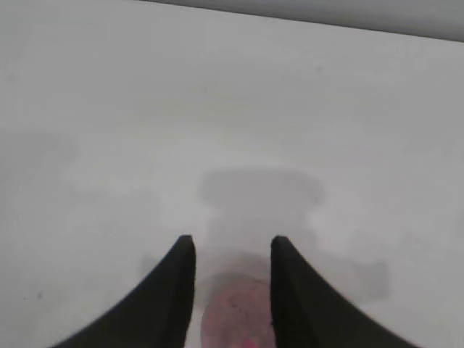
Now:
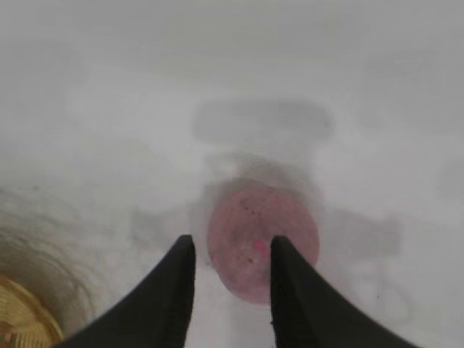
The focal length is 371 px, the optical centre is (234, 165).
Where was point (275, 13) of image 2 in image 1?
[248, 126]
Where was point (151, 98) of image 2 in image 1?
[144, 205]
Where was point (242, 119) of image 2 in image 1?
[226, 218]
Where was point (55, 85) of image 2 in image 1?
[59, 199]
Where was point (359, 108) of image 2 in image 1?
[328, 202]
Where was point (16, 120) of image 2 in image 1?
[22, 233]
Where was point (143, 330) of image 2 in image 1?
on the gripper
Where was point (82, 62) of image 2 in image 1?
[83, 178]
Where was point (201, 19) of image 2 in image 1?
[186, 135]
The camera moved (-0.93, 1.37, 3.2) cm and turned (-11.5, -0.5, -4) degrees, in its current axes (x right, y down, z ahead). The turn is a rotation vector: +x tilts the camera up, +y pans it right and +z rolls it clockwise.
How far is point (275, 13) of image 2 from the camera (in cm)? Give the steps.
Match in image 1: (248, 126)
Lens distortion: small
With the camera's turn undone = (248, 126) rotated by (11.5, 0.5, 4) degrees = (257, 49)
Disparity in y = 49 − 13 = 36 px
Pixels from centre = 49 − 165 = -116 px
Depth = (focal length × move down − pixels from centre × move ahead) / disparity = (371 × 1.37 − (-116) × 3.2) / 36 = (508.27 − (-371.2)) / 36 = 879.47 / 36 = 24.4 cm
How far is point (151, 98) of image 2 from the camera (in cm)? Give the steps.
Match in image 1: (144, 205)
Lens distortion: small
With the camera's turn undone = (144, 205) rotated by (11.5, 0.5, 4) degrees = (147, 124)
Disparity in y = 124 − 98 = 26 px
Pixels from centre = 124 − 165 = -41 px
Depth = (focal length × move down − pixels from centre × move ahead) / disparity = (371 × 1.37 − (-41) × 3.2) / 26 = (508.27 − (-131.2)) / 26 = 639.47 / 26 = 24.6 cm
